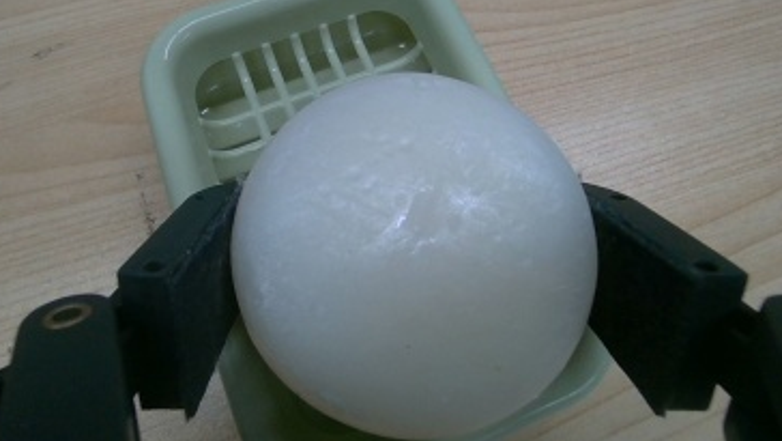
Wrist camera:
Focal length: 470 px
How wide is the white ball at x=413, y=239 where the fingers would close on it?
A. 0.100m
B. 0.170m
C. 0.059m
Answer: C
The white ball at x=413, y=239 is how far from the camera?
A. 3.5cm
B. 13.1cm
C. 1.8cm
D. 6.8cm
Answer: D
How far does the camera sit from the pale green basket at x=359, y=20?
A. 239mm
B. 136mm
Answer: B
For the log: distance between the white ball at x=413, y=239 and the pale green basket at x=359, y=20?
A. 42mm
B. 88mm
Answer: B
